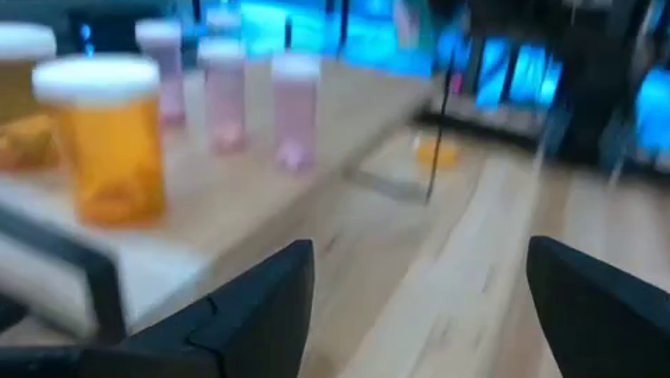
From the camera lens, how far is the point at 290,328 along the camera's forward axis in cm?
8.7

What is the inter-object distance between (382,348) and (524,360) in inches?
4.34

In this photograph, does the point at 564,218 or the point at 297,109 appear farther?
the point at 564,218

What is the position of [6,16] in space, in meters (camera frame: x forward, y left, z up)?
(2.694, 1.841, 0.975)

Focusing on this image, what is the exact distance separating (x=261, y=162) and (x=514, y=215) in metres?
0.358

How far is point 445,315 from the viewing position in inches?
14.75

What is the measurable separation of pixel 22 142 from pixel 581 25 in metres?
0.310

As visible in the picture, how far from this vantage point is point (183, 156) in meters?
0.276

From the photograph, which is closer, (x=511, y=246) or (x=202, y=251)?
(x=202, y=251)

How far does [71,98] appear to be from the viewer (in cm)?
17.8

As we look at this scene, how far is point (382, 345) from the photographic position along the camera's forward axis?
34.6 centimetres

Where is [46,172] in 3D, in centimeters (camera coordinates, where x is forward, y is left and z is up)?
(24.8, 14.9, 0.9)

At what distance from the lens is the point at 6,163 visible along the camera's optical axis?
246 mm

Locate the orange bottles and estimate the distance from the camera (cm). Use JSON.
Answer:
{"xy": [110, 134], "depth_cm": 18.9}

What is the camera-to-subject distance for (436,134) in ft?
2.367

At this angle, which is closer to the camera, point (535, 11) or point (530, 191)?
point (535, 11)

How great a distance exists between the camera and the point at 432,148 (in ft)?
2.167

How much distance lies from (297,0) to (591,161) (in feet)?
13.280
